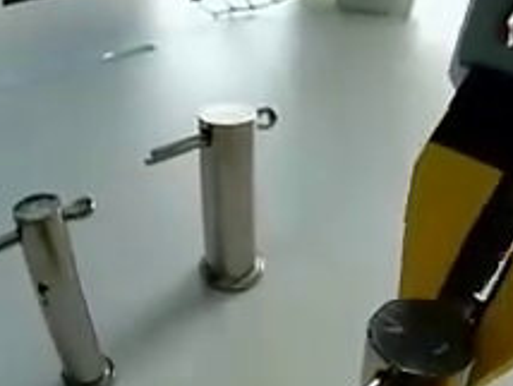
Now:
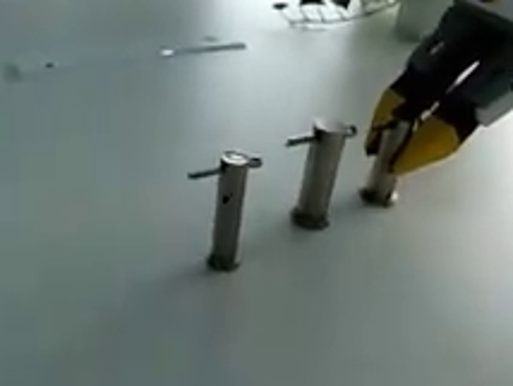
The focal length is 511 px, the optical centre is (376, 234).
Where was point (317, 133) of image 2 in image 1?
[206, 129]
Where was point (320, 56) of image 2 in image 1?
[250, 44]
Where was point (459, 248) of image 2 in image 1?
hidden
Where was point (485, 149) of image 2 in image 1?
hidden
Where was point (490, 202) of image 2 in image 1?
hidden
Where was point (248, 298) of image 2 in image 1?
out of view
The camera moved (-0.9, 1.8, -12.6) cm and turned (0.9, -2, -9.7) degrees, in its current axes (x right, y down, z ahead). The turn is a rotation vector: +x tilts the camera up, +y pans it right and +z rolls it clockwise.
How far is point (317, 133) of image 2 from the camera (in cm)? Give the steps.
Match in image 1: (206, 129)
Lens distortion: too large to triangulate
Depth: about 28.1 cm
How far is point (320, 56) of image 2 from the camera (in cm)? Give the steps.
Match in image 1: (250, 44)
Lens distortion: too large to triangulate
Depth: about 64.2 cm
